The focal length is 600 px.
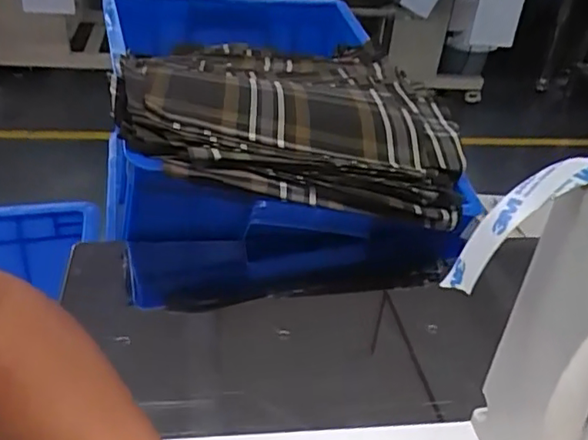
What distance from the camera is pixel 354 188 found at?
0.528m

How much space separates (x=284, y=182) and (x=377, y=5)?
5.487 ft

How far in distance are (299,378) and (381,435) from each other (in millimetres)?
263

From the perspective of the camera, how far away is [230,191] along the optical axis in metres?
0.513

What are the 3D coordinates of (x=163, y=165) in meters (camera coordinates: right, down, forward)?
(-0.108, -0.045, 0.496)

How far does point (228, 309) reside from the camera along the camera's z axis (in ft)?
1.900

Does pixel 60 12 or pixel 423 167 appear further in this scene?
pixel 60 12

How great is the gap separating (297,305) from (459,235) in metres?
0.170

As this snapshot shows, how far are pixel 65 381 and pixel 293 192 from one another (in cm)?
26.3

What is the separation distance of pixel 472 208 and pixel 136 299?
33.6 centimetres

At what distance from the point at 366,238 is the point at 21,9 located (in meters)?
2.159

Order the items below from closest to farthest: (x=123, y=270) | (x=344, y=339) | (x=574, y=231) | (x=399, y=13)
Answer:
(x=574, y=231), (x=123, y=270), (x=344, y=339), (x=399, y=13)

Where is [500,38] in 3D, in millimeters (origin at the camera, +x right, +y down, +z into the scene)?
(868, -765, 2516)

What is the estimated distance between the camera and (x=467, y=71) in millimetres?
2594

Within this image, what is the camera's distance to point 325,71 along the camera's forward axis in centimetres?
70.4

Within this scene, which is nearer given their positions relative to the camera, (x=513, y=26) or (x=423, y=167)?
(x=423, y=167)

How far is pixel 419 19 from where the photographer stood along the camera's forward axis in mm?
2257

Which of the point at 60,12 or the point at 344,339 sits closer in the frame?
the point at 344,339

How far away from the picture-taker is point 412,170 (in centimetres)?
56.0

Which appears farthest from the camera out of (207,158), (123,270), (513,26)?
(513,26)

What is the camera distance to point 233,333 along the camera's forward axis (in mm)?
600

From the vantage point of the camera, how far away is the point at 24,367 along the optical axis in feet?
0.998

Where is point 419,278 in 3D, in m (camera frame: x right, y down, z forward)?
(0.121, 0.056, 0.577)
